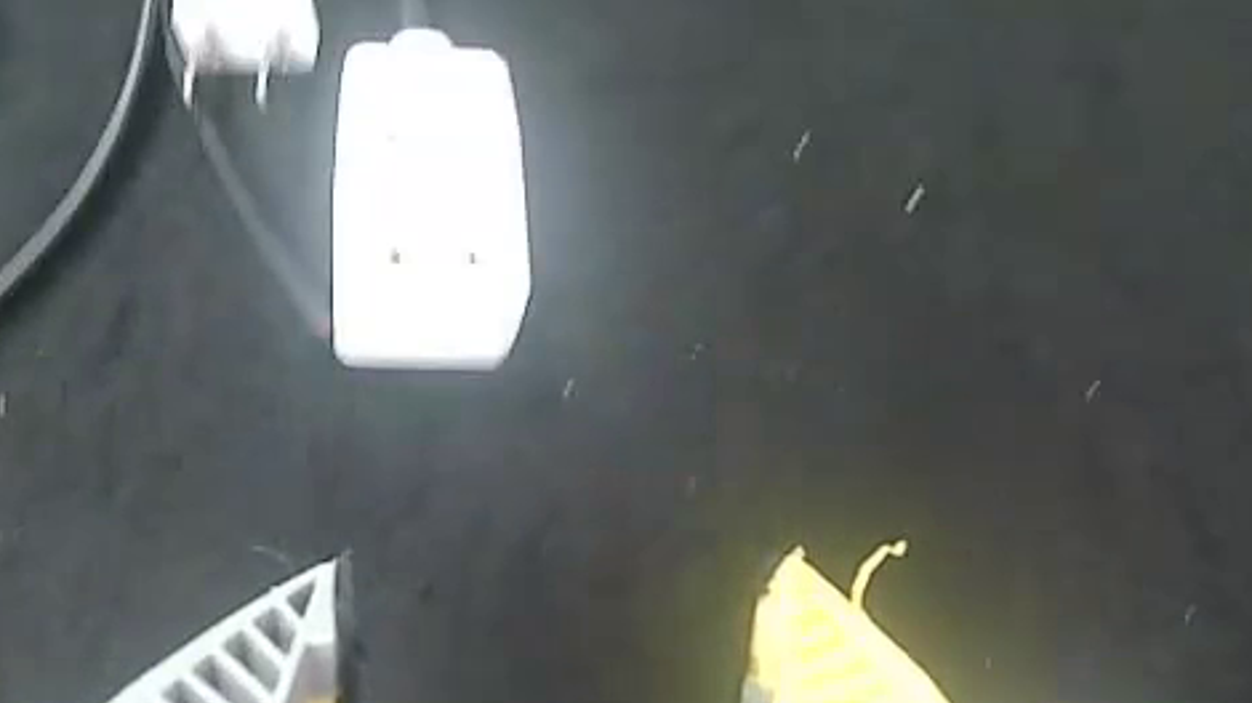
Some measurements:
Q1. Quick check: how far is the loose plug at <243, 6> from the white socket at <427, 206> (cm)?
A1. About 5.4 centimeters, straight-line.

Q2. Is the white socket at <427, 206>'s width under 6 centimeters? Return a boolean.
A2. True

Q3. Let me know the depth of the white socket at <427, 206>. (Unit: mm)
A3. Maybe 190 millimeters.

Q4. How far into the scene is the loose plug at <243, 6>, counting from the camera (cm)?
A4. Close to 21.0 centimeters.

